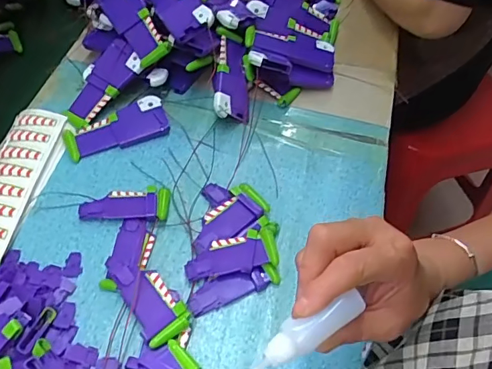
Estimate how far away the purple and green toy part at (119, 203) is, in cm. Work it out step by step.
Opposite edges: (79, 206), (169, 207)
True size ~ 9.5 cm
Size in pixels = sqrt((169 - 79)**2 + (207 - 206)**2) = 90 px
Focal length ~ 470 px
Distance from the camera = focal length * true size / size in pixels = 470 * 9.5 / 90 = 49.6 cm
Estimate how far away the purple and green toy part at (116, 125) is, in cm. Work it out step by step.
Opposite edges: (65, 145), (165, 111)
True size ~ 12.3 cm
Size in pixels = sqrt((165 - 65)**2 + (145 - 111)**2) = 106 px
Distance from the camera = focal length * true size / size in pixels = 470 * 12.3 / 106 = 54.5 cm
